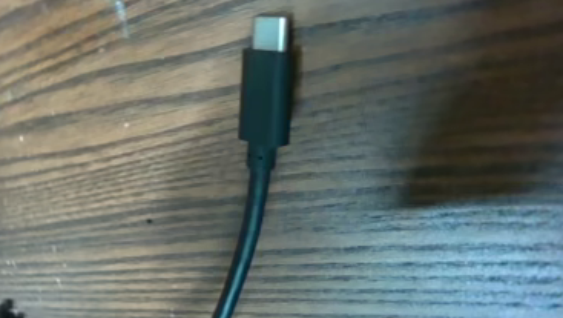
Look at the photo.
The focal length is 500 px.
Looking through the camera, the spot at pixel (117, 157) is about 5.3 inches away.
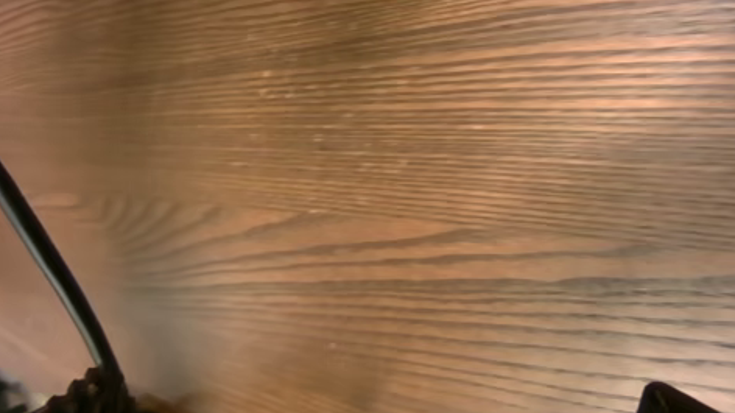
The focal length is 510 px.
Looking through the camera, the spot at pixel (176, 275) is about 15.3 inches away.
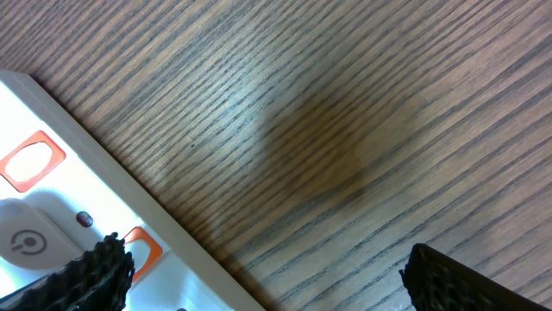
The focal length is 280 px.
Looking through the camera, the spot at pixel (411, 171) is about 4.6 inches away.
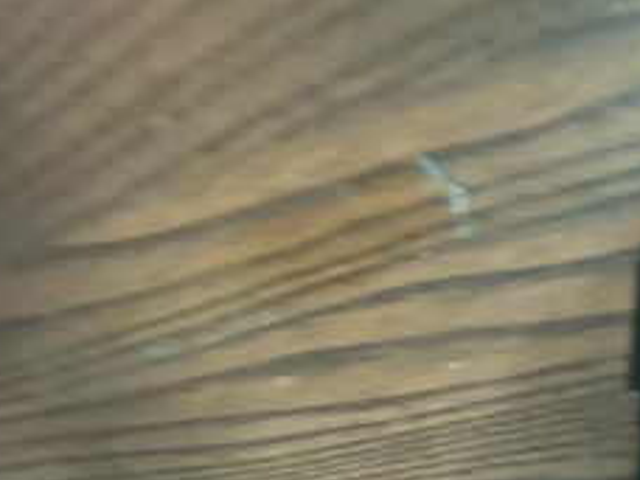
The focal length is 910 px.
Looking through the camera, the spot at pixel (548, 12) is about 5.4 inches away.
